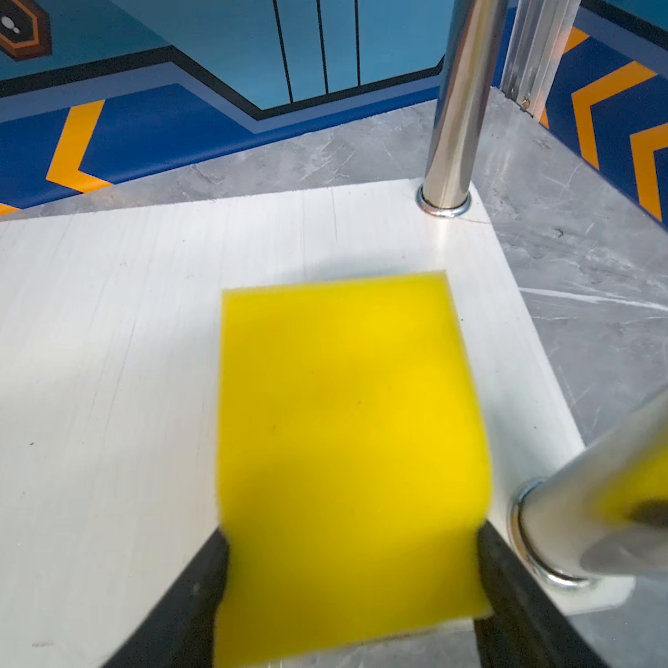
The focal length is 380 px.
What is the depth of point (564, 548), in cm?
10.2
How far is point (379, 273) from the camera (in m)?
0.185
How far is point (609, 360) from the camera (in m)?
0.228
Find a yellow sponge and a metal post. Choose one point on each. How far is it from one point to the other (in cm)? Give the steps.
Yellow sponge: pixel (357, 474), depth ≈ 9.1 cm
Metal post: pixel (457, 161), depth ≈ 18.4 cm
Offset in the image plane ≈ 11.9 cm
Depth offset = 18.4 − 9.1 = 9.3 cm
Distance = √(offset in the image plane² + depth offset²) = √(11.9² + 9.3²) = 15.1 cm
